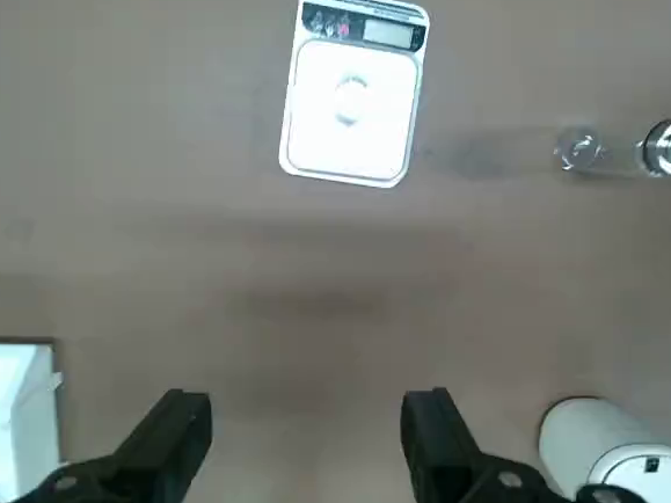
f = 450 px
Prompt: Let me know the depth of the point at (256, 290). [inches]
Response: Somewhere near 22.6 inches.

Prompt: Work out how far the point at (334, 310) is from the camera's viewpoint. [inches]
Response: It's 23.2 inches away.

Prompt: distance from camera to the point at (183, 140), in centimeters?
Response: 52.7 centimeters from the camera.

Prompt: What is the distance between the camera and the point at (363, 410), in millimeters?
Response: It's 628 millimeters away.

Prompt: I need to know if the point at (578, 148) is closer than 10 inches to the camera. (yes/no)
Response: No.

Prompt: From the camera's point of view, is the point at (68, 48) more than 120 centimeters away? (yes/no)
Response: No.

